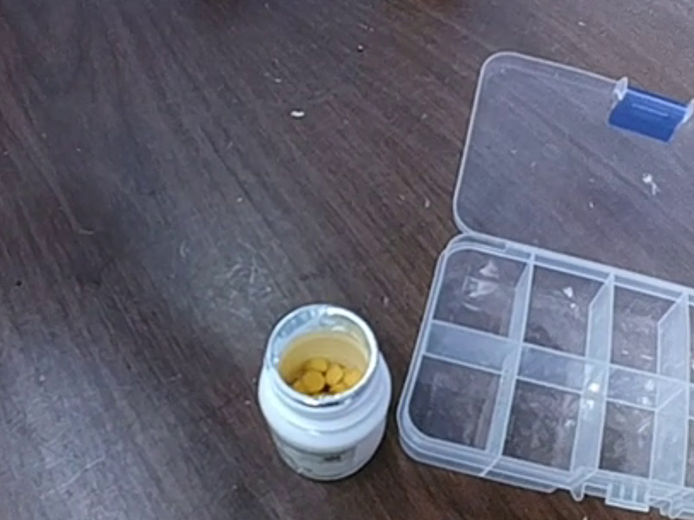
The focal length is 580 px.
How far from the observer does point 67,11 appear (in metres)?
0.279

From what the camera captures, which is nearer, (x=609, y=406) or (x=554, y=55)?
(x=609, y=406)

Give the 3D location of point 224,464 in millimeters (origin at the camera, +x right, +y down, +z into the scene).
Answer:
(-32, 55, 146)

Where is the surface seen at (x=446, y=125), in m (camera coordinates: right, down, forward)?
(0.039, -0.052, 0.219)

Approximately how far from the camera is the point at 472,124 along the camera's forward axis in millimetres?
220

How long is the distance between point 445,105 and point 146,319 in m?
0.141

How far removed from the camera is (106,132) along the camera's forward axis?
219 mm

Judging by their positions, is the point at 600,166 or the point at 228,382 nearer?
the point at 228,382

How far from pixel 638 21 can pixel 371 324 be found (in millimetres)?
237

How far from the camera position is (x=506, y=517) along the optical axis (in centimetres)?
13.8

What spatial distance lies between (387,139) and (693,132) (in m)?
0.140

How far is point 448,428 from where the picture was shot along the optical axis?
0.143m

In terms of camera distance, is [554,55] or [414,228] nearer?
[414,228]

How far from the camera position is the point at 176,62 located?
24.4 centimetres

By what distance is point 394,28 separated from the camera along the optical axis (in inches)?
10.18

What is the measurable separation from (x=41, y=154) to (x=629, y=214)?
230mm

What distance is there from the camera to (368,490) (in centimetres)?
14.2
